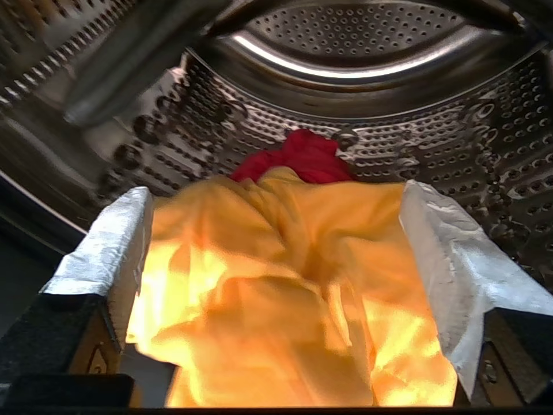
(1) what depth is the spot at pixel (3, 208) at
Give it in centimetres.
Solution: 20.7 cm
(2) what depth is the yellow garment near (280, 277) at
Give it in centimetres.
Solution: 20.8 cm
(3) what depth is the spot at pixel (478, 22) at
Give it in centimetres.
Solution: 48.4 cm
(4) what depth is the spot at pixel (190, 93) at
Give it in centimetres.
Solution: 49.5 cm
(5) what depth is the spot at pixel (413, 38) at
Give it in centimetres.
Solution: 51.0 cm
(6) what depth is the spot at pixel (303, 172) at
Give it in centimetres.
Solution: 36.5 cm
